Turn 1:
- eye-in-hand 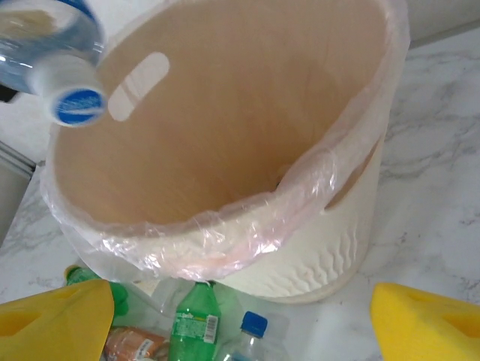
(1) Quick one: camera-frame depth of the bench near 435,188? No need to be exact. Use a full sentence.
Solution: The bench near 435,188 lies at roughly 16 in from the camera.
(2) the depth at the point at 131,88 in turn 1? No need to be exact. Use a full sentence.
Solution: From the lens, the point at 131,88 in turn 1 is about 12 in away.
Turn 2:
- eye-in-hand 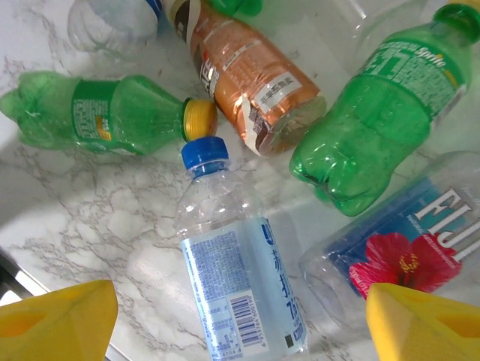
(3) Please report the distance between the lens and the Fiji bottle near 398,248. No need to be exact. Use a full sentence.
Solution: Measured from the camera, the Fiji bottle near 398,248 is 6 in away.
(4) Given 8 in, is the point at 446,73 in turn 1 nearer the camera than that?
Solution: No.
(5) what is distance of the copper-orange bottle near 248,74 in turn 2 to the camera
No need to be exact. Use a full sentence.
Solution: Relative to the camera, the copper-orange bottle near 248,74 in turn 2 sits at a depth of 7 in.
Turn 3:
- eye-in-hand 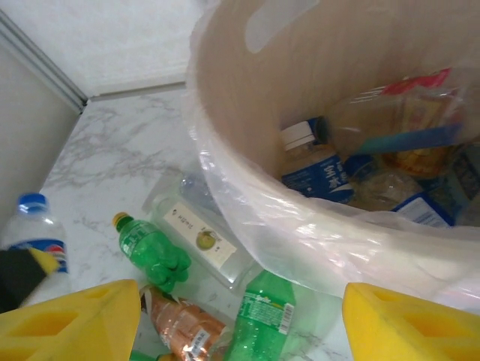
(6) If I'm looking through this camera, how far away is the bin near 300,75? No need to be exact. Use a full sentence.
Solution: Measured from the camera, the bin near 300,75 is 11 in away.
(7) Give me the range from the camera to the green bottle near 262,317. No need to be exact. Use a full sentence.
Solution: The distance from the camera to the green bottle near 262,317 is 12 in.
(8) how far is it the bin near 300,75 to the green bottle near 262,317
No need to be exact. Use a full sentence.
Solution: distance from the bin near 300,75 to the green bottle near 262,317 is roughly 10 in
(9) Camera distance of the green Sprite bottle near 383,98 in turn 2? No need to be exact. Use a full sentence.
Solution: From where the picture was taken, the green Sprite bottle near 383,98 in turn 2 is about 7 in away.
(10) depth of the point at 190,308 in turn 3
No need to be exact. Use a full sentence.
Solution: The point at 190,308 in turn 3 has a depth from the camera of 14 in.
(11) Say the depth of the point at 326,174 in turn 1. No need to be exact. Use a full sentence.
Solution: Judging by eye, the point at 326,174 in turn 1 is 5 in from the camera.
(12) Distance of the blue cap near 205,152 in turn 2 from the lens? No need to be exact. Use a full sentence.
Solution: The blue cap near 205,152 in turn 2 lies at roughly 8 in from the camera.
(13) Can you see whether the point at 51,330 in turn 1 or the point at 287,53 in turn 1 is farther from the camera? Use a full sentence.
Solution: Of the pair the point at 51,330 in turn 1 and the point at 287,53 in turn 1, the one farther out is the point at 287,53 in turn 1.
